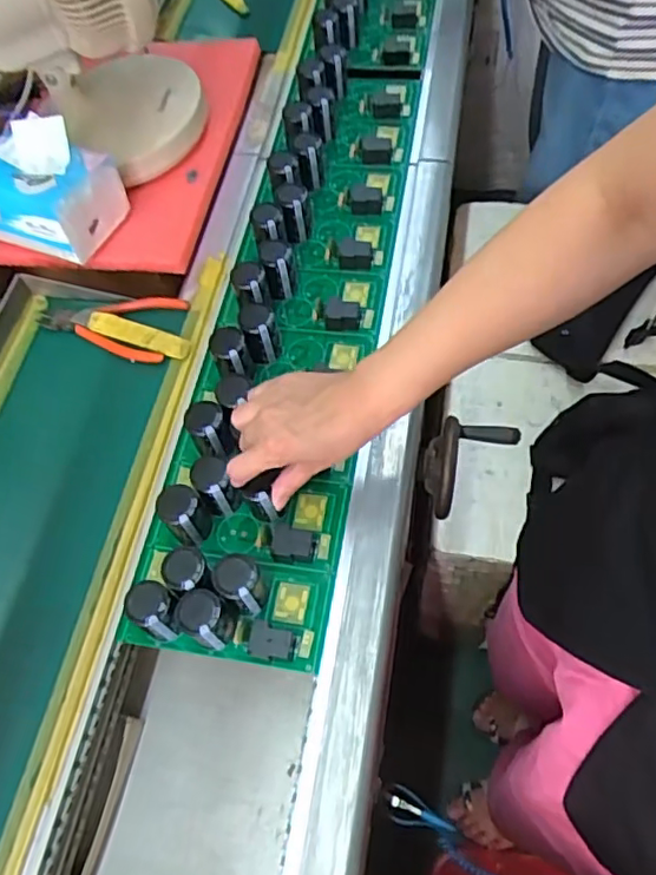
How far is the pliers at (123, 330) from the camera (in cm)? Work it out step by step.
Edge pixels: (42, 316), (188, 309)
Physical size parallel to the image plane ≈ 14.5 cm
Apparent size = √((188 − 42)² + (316 − 309)²) = 146 px
Focal length ≈ 670 px
Distance from the camera = focal length × physical size / apparent size = 670 × 14.5 / 146 = 66.5 cm
